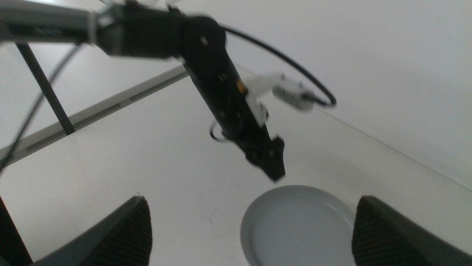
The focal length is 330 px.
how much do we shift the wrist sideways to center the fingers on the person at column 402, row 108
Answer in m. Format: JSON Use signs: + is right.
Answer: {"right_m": null}
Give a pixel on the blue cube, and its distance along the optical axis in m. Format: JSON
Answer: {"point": null, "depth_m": null}
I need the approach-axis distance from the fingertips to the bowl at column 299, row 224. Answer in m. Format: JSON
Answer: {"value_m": 0.347}
